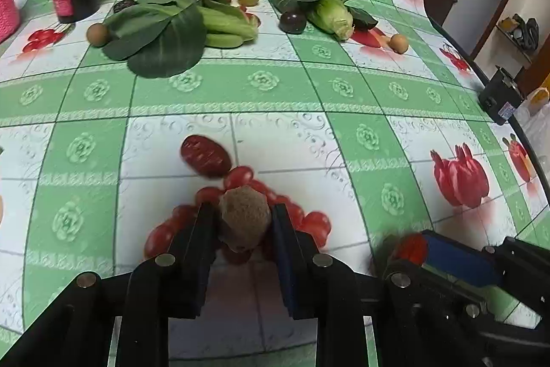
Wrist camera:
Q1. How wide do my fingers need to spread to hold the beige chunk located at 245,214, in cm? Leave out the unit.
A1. 2

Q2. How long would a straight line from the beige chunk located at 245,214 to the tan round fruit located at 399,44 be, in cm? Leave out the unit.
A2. 28

